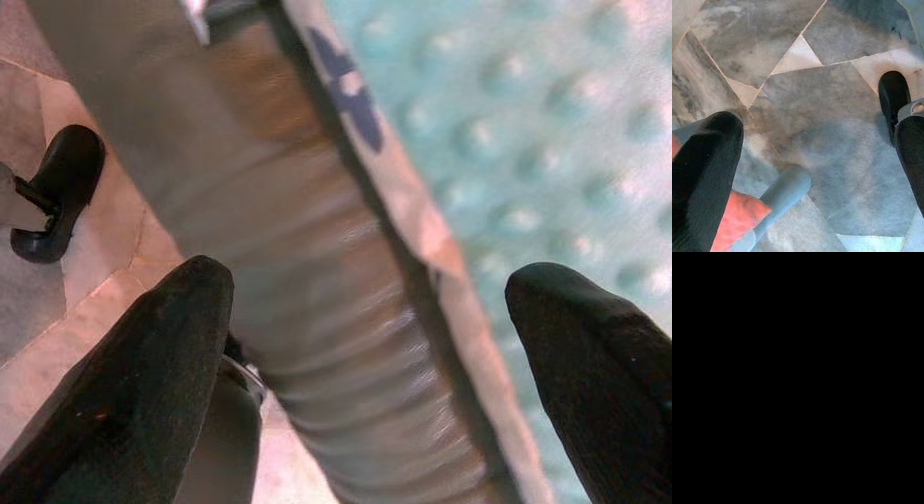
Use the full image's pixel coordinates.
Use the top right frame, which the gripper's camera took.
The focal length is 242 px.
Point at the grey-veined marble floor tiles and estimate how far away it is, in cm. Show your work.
Pixel: (807, 85)
Opposite edges: (801, 69), (860, 234)
Apparent size = sqrt((860 - 801)^2 + (234 - 69)^2) = 175 px
True size ≈ 47.9 cm
Depth = focal length * true size / apparent size = 242 * 47.9 / 175 = 66.2 cm
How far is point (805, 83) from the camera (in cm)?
66.8
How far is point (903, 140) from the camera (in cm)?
9.6
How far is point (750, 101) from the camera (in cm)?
71.9
